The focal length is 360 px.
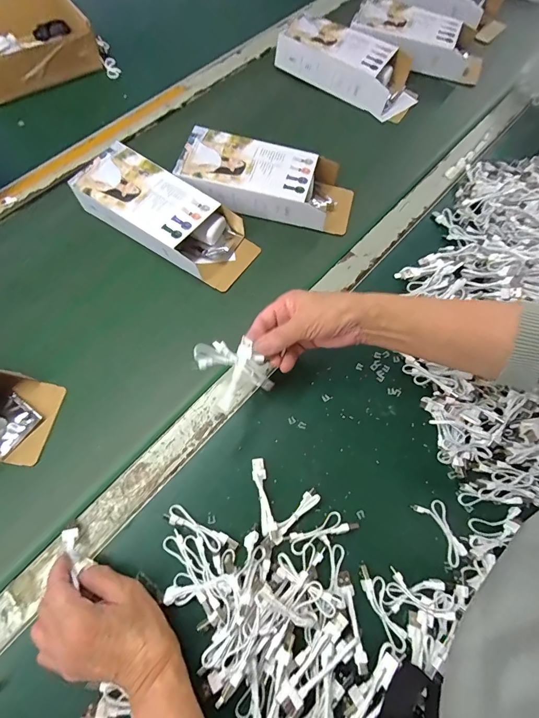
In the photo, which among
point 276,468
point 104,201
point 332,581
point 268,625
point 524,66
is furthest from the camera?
point 524,66

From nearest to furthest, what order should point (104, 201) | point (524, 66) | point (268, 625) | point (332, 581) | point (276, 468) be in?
1. point (268, 625)
2. point (332, 581)
3. point (276, 468)
4. point (104, 201)
5. point (524, 66)

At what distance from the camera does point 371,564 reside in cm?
37.0

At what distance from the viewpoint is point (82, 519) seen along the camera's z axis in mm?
378

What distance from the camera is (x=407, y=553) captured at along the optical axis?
0.378m

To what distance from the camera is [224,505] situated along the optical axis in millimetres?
384

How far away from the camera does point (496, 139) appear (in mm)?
649

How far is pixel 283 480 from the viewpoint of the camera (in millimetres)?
397

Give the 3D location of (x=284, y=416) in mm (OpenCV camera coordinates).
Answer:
(18, 68, 423)

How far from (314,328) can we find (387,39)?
62.8 centimetres

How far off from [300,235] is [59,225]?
0.344 m

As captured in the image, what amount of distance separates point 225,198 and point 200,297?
14.7cm

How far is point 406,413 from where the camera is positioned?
1.420 feet

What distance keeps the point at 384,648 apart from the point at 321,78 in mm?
822

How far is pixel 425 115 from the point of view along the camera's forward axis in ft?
2.160

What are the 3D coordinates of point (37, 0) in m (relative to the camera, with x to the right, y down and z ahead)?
(-0.412, -0.639, 0.643)

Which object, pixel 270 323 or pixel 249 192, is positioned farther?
pixel 249 192

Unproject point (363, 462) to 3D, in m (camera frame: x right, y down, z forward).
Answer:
(0.106, 0.117, 0.409)

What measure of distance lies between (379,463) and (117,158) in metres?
0.530

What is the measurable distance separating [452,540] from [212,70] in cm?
82.0

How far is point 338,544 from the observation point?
376mm

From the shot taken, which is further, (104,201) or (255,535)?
(104,201)

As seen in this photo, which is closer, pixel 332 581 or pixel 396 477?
pixel 332 581
